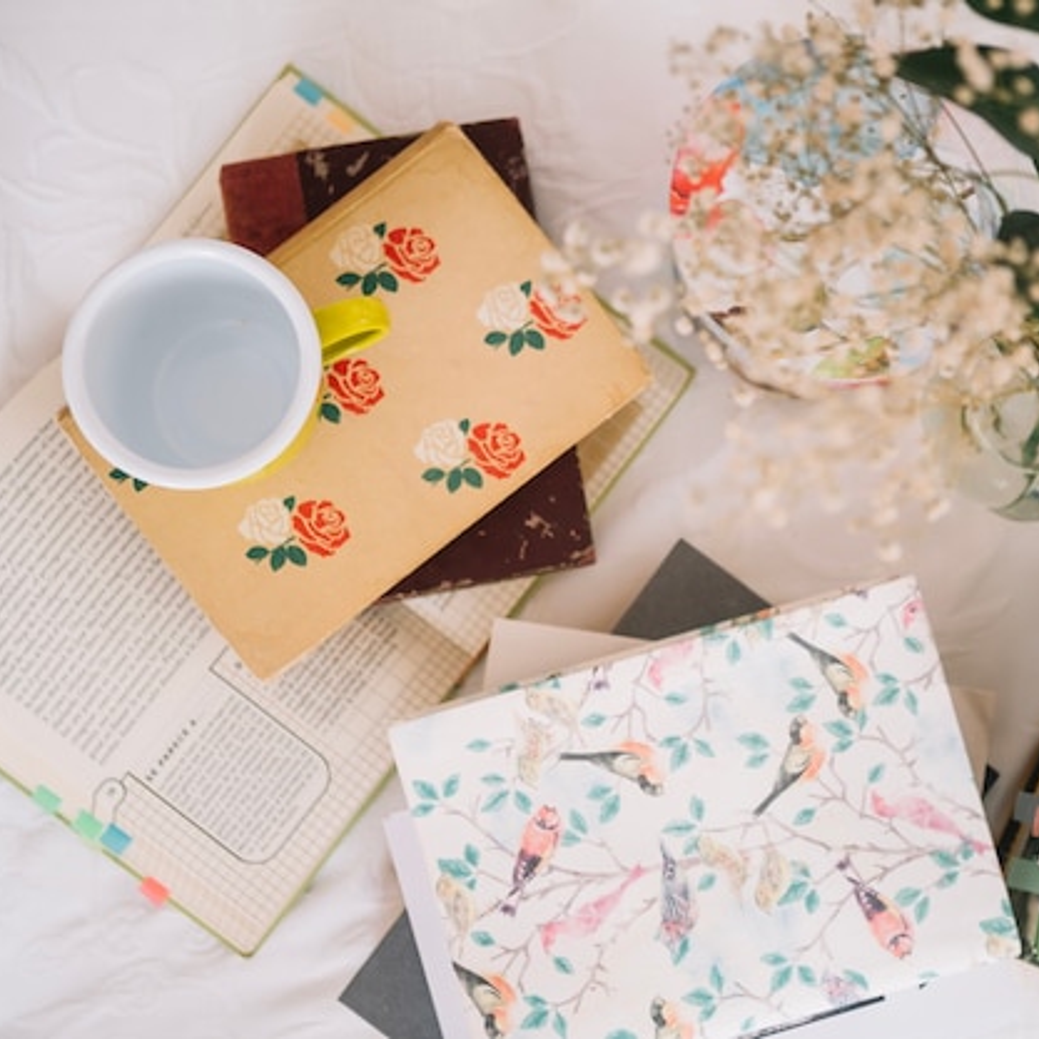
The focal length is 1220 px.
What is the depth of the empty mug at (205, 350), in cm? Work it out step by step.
Edges: (66, 331), (388, 331)
True size ≈ 17.6 cm
Size in the image = 388 − 66 = 322 px
Distance from the camera = focal length × true size ÷ size in the image = 1220 × 17.6 ÷ 322 = 66.7 cm
